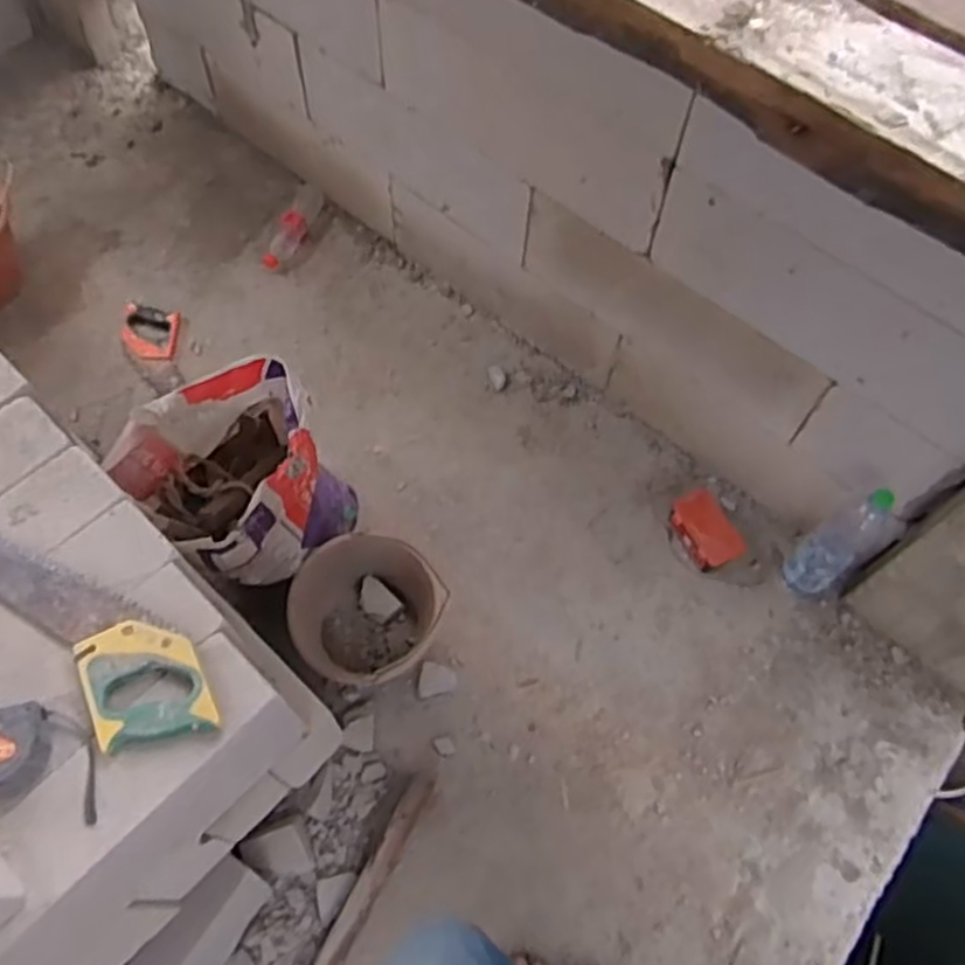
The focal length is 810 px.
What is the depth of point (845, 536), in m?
1.356
